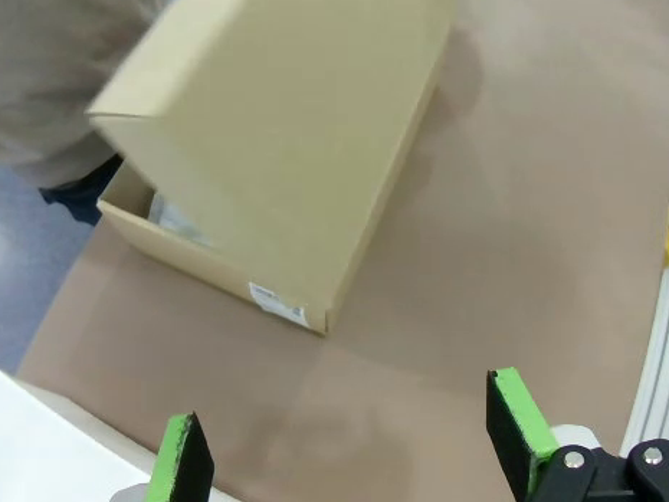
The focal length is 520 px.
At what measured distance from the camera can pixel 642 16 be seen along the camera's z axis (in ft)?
2.168

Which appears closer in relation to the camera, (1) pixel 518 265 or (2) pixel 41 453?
(2) pixel 41 453

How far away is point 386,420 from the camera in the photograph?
1.532 feet

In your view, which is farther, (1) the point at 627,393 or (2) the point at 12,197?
(2) the point at 12,197

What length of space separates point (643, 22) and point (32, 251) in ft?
5.605

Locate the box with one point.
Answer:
(318, 141)

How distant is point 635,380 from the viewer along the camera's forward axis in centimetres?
48.2

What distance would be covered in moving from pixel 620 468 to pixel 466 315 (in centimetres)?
41.9

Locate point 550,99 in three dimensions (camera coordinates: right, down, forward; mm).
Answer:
(270, -185, 594)

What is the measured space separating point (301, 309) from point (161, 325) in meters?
0.161

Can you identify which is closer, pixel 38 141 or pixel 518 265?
pixel 518 265

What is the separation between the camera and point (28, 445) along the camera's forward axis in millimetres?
417

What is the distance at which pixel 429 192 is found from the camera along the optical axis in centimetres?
54.6

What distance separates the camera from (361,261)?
51.9 cm

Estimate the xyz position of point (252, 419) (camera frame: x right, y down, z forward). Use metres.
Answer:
(-0.075, 0.157, 0.465)

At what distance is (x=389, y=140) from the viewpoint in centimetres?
43.9

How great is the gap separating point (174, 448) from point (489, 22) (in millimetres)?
677

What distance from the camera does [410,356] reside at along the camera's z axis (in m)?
0.488
